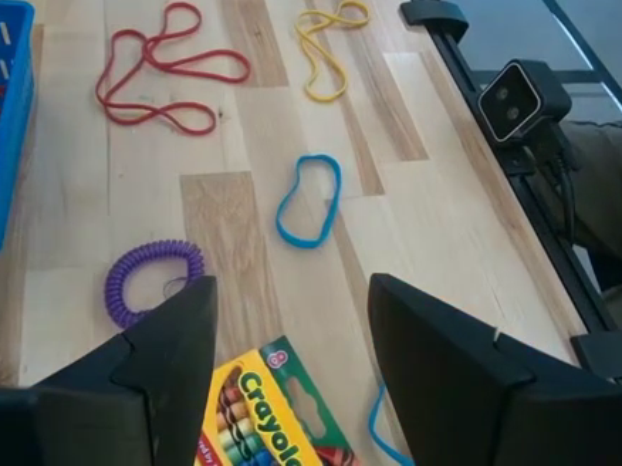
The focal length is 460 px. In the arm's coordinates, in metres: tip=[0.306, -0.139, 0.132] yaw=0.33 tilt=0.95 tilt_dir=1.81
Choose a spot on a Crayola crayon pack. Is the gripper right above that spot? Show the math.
Crayola crayon pack: at (259, 432)
Spot straight below the gripper: (244, 410)
Offset right in the picture: about 0.006 m
Offset up in the picture: about -0.010 m
Picture right, in the arm's axes = (cos(yaw), sin(yaw)) = (cos(0.33), sin(0.33)) = (0.946, 0.324)
Picture up, in the arm's axes = (-sin(yaw), cos(yaw)) = (-0.324, 0.946)
Move = offset right * picture right + offset up * picture up = 0.006 * (0.946, 0.324) + (-0.010) * (-0.324, 0.946) = (0.009, -0.008) m
New position = tip + move = (0.306, -0.139) + (0.009, -0.008) = (0.315, -0.147) m
Distance to move = sqrt(0.009^2 + (-0.008)^2) = 0.012 m
Lined up (within 0.02 m)? 0.012 < 0.02, so yes
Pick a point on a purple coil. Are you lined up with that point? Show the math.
Purple coil: at (161, 250)
Spot straight below the gripper: (244, 410)
Offset right in the picture: about -0.049 m
Offset up in the picture: about 0.083 m
Picture right, in the arm's axes = (cos(yaw), sin(yaw)) = (cos(0.33), sin(0.33)) = (0.946, 0.324)
Picture up, in the arm's axes = (-sin(yaw), cos(yaw)) = (-0.324, 0.946)
Move = offset right * picture right + offset up * picture up = -0.049 * (0.946, 0.324) + 0.083 * (-0.324, 0.946) = (-0.073, 0.063) m
New position = tip + move = (0.306, -0.139) + (-0.073, 0.063) = (0.233, -0.076) m
Distance to move = sqrt((-0.073)^2 + 0.063^2) = 0.096 m
Lined up (within 0.02 m)? 0.096 >= 0.02, so no
